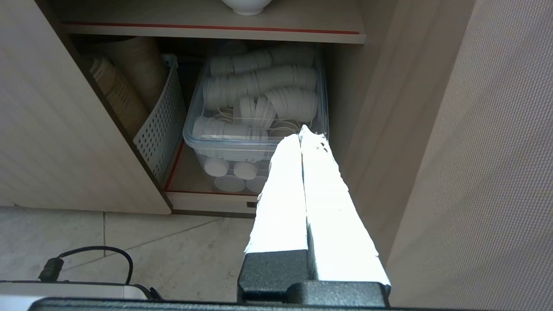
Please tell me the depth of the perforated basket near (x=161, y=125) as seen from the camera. It's about 693 mm away.
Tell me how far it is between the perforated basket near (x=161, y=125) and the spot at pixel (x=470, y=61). 659 mm or so.
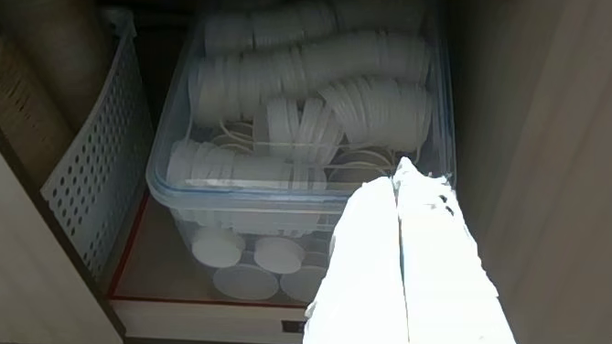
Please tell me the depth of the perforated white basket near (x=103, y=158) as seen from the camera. It's about 721 mm away.
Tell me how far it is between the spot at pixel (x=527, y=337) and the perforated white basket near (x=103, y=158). 525 mm or so.
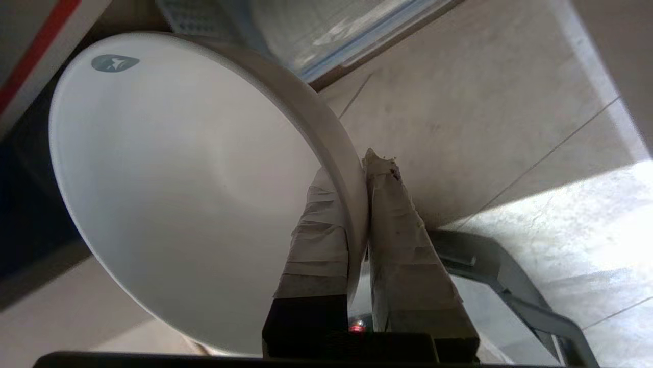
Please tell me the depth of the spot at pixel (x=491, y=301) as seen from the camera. It's about 477 mm away.
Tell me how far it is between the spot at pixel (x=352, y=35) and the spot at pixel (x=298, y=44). 59 mm or so.
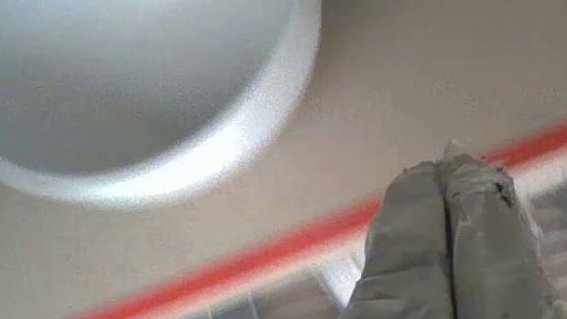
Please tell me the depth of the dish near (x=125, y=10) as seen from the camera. It's about 258 mm away.
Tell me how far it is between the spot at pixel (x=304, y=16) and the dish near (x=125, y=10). 83 mm or so.
